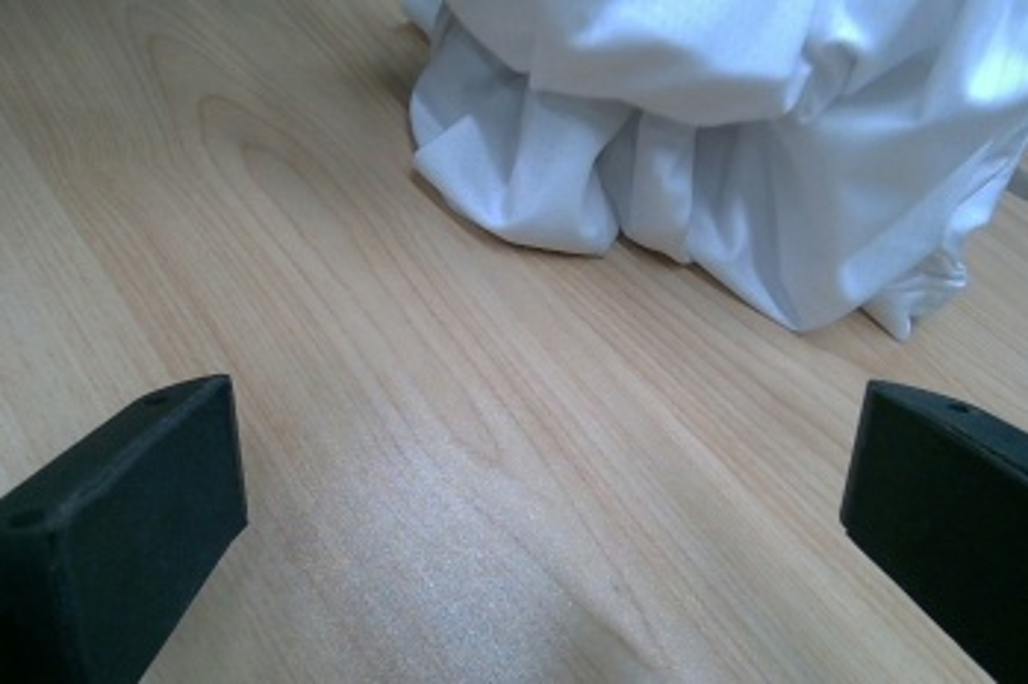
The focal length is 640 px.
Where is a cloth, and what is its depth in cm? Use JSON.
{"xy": [746, 134], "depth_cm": 16.9}
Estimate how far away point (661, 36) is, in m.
0.143
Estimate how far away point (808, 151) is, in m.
0.160
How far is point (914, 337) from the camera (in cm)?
21.2
